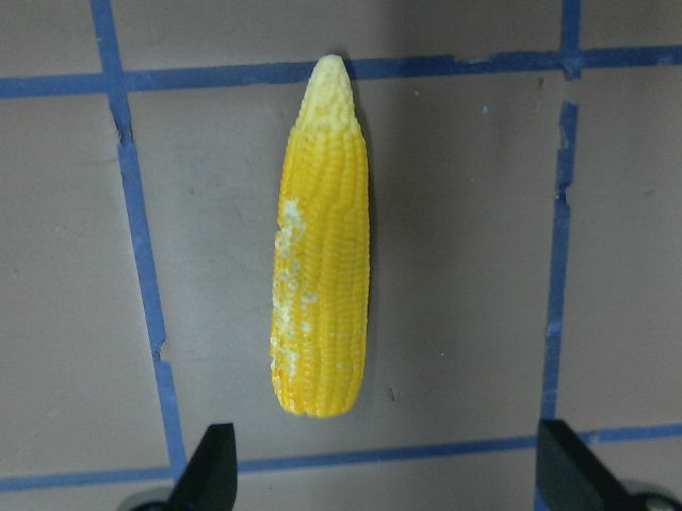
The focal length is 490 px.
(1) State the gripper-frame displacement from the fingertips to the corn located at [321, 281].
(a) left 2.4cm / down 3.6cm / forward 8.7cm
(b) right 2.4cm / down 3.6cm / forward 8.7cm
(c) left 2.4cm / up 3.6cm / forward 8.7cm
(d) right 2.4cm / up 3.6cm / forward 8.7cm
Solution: c
